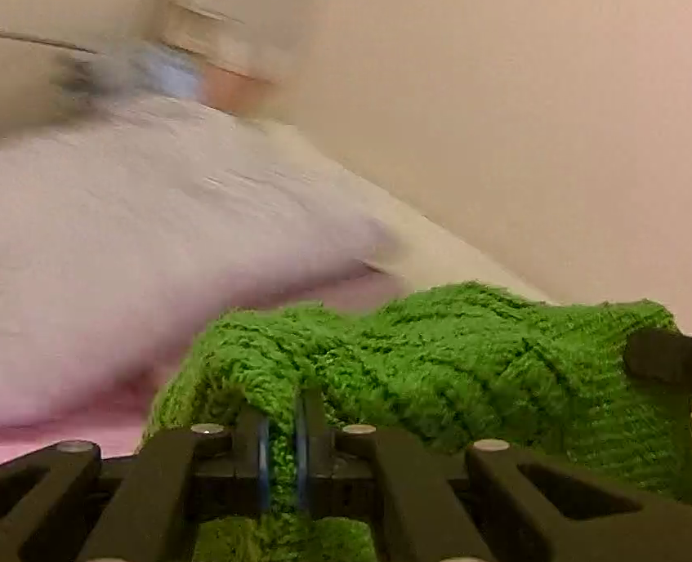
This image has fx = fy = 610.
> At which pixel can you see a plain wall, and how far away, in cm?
column 623, row 16, 98.6 cm
